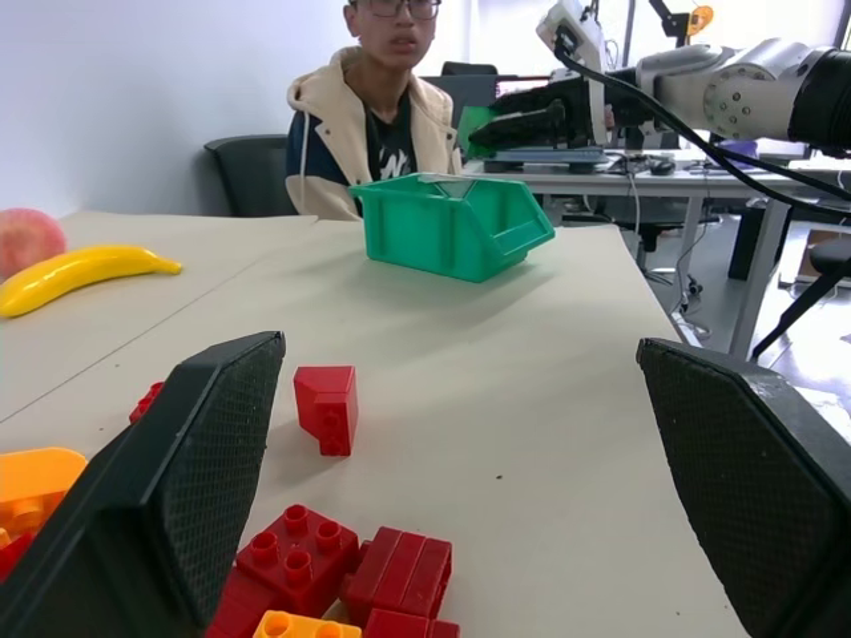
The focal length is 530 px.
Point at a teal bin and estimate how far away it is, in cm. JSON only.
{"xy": [466, 229], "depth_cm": 48.3}
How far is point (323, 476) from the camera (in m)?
0.26
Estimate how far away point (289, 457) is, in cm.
27.0
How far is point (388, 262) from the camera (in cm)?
56.1
